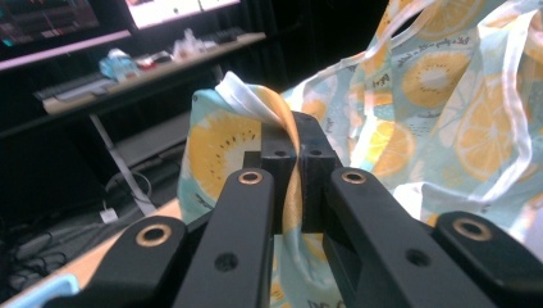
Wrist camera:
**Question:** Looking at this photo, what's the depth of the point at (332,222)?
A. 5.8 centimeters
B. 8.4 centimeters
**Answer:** B

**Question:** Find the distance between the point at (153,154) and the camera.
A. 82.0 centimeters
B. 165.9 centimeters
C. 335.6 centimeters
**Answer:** B

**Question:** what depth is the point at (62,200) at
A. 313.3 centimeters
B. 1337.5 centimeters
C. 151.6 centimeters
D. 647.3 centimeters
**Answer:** C

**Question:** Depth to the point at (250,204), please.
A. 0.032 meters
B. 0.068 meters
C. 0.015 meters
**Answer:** B

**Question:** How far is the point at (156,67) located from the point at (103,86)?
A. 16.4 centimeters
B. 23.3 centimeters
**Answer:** B

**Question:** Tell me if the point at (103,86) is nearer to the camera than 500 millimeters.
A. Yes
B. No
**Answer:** B

